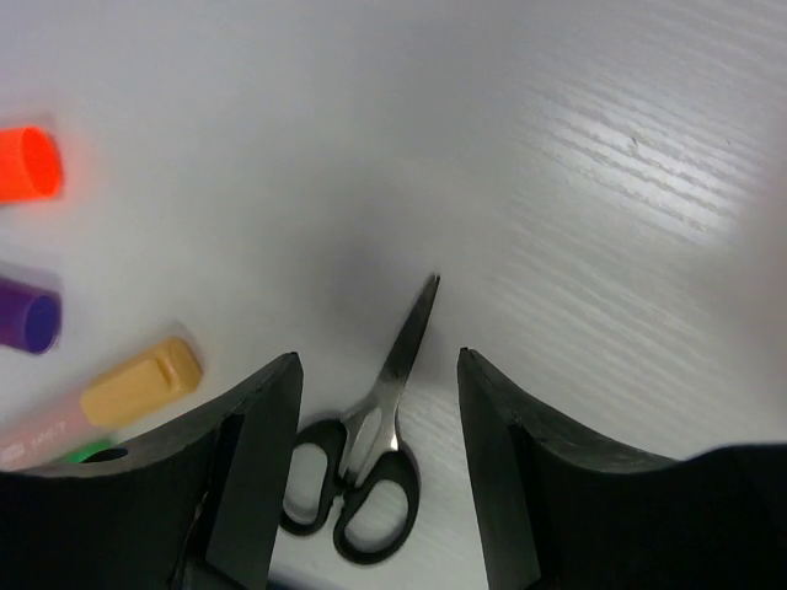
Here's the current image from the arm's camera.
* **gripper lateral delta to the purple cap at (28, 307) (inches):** left by 5
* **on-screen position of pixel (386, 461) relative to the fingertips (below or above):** below
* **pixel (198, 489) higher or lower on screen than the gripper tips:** lower
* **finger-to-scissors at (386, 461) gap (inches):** 2
